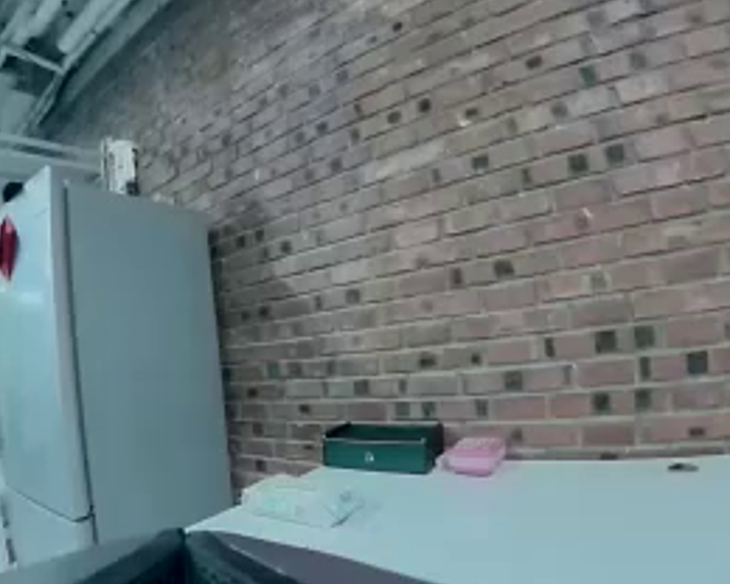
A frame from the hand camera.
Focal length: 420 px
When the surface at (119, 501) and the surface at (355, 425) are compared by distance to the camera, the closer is the surface at (119, 501).
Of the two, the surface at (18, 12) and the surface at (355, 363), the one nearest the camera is the surface at (355, 363).
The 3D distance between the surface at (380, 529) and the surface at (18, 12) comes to 254.3 centimetres.
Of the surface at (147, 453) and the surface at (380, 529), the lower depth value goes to the surface at (380, 529).
